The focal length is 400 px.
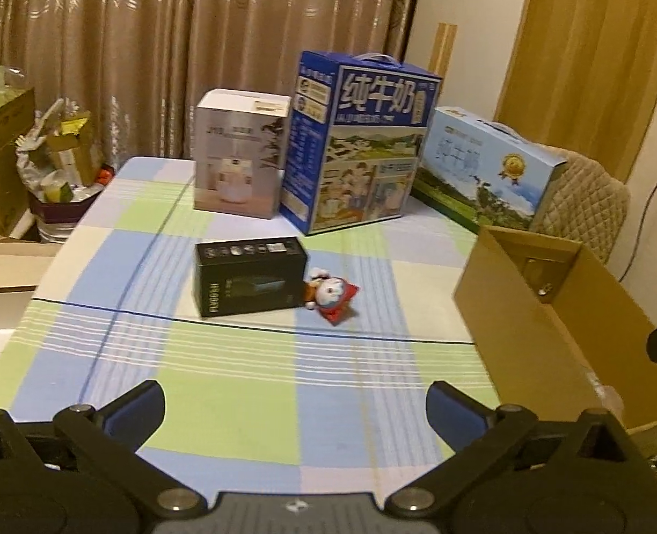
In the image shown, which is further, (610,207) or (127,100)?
(127,100)

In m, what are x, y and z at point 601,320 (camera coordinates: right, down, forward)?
(0.419, 0.074, 0.504)

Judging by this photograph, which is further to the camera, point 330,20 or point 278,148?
point 330,20

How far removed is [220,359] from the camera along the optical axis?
0.412m

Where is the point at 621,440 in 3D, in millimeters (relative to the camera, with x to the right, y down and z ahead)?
(70, 39, 68)

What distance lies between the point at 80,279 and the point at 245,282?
0.757 feet

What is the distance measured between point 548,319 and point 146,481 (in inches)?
15.90

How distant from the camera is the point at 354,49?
1.407m

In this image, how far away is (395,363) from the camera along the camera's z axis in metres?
0.460

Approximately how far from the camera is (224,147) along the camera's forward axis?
22.71 inches

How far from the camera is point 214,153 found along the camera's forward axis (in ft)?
1.911

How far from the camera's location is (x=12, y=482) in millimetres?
47

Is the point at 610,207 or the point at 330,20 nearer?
the point at 610,207

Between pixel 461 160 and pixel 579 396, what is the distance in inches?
21.36

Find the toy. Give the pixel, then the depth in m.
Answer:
(330, 296), 0.478 m

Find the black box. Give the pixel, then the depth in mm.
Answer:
(251, 278), 444 mm

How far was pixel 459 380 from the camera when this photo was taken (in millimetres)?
457

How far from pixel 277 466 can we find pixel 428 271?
0.406m

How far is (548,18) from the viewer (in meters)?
0.651
